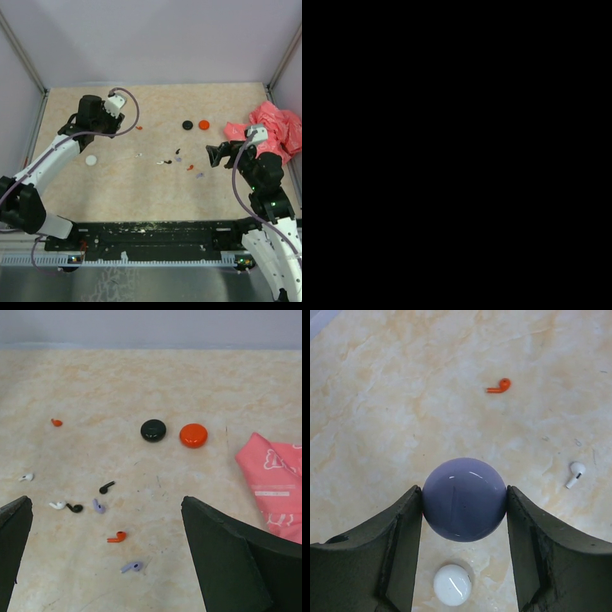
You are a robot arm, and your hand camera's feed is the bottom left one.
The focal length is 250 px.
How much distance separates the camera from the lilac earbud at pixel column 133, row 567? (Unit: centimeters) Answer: 36.9
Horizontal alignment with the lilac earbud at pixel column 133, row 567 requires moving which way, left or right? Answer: right
